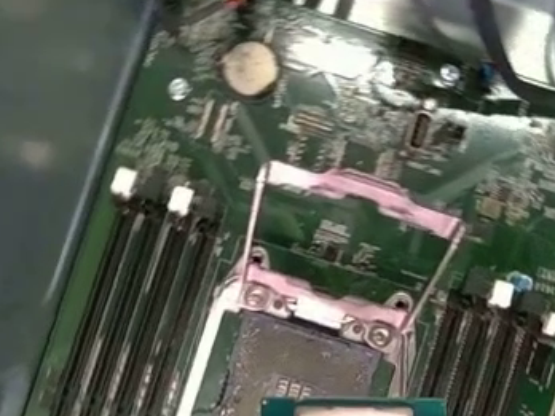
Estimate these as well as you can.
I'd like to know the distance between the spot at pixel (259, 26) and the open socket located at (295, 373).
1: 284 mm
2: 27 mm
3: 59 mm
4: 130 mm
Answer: 4
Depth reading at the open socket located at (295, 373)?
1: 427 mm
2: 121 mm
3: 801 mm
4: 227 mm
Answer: 4
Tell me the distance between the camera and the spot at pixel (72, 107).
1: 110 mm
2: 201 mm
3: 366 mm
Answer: 2
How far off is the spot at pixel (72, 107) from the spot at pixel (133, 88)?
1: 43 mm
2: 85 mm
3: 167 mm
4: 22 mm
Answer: 1
